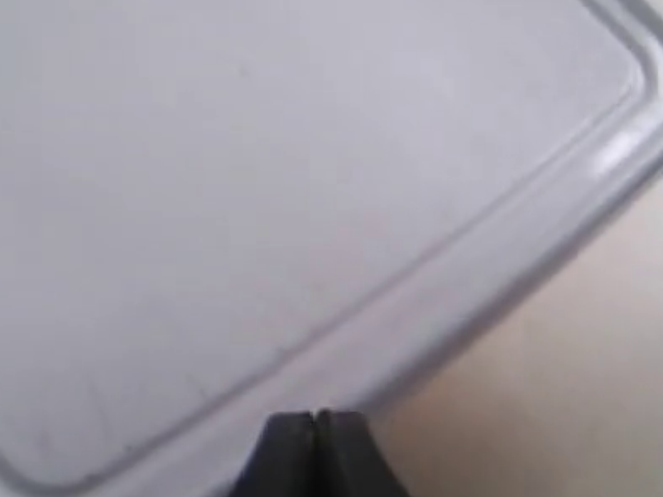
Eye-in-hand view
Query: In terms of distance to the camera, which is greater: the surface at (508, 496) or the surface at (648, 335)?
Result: the surface at (648, 335)
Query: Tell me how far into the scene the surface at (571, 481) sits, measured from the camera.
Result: 7.9 inches
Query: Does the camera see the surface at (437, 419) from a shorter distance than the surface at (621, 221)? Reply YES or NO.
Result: YES
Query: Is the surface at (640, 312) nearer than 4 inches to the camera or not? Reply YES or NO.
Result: NO
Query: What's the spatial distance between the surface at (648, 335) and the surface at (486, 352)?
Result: 1.8 inches
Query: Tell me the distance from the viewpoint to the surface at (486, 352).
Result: 8.3 inches
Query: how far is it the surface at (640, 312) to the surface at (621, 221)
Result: 1.1 inches
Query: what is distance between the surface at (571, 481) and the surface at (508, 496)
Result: 0.7 inches
